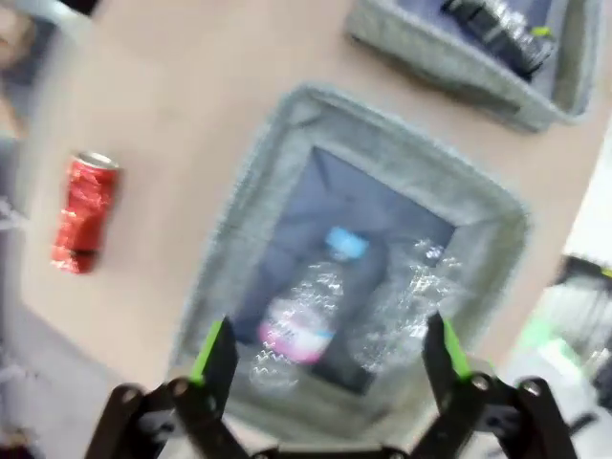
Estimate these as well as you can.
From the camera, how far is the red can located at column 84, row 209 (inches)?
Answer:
The camera is 11.4 inches from the red can located at column 84, row 209.
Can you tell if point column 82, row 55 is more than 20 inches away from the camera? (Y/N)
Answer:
N
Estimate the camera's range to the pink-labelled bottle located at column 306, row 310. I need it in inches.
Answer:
Estimated at 11.2 inches.
